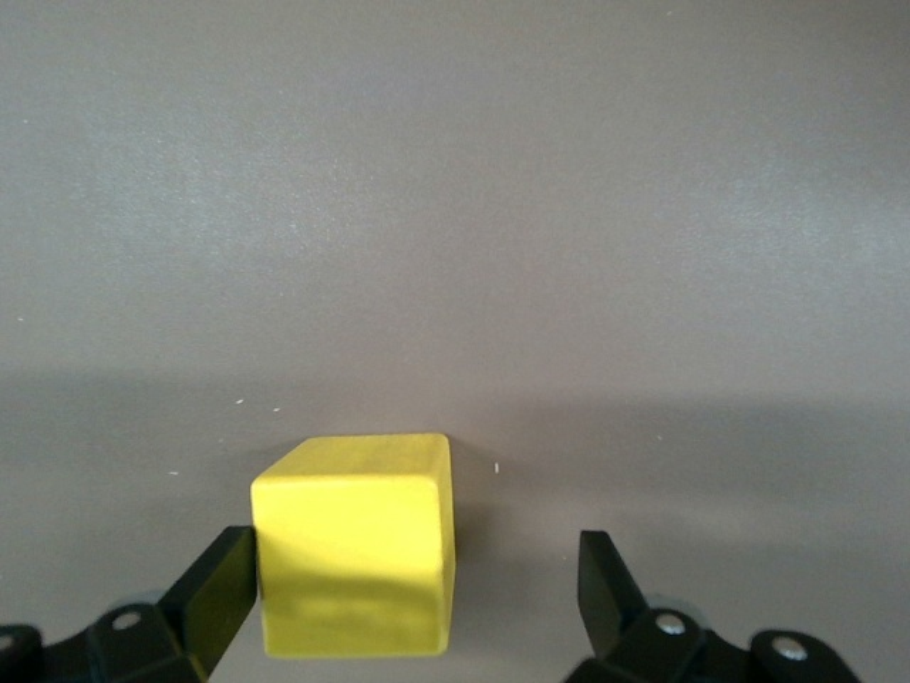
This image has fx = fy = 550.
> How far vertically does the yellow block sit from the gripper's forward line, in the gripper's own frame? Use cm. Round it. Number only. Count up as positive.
2
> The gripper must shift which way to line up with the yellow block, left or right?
left
